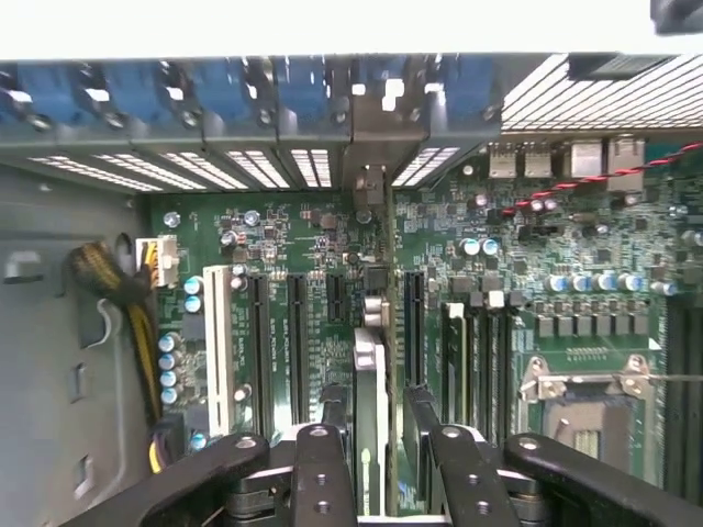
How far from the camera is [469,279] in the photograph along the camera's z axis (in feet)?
0.752

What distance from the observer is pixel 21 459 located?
14.1 cm

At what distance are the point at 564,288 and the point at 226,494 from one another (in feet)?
0.660

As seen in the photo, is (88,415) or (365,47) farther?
(88,415)

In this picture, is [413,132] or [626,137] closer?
[413,132]

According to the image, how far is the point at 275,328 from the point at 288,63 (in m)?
0.152

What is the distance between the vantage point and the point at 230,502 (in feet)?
0.293

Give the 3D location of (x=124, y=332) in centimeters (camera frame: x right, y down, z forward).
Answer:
(-11.0, 3.1, 20.8)

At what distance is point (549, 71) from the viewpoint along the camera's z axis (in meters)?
0.126

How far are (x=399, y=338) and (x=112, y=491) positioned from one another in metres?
0.152

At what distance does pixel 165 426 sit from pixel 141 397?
0.021 metres

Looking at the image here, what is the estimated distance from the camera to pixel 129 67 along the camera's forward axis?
0.335 ft

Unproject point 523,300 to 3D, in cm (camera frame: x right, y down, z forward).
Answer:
(8.7, 1.6, 21.7)

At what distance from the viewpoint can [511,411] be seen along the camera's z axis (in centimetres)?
23.5

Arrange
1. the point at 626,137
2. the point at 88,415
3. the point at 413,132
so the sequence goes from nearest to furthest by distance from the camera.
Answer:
the point at 413,132
the point at 88,415
the point at 626,137

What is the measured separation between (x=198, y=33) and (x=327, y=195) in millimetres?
154

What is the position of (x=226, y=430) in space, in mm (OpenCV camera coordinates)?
(-63, 83, 220)

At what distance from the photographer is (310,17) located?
76 millimetres

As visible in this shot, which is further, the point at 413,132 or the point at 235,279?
the point at 235,279

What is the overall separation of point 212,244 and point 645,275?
0.770ft

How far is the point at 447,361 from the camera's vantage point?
0.765 ft

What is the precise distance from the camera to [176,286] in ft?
0.749

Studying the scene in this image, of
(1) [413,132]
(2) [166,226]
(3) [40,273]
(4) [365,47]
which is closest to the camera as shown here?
(4) [365,47]
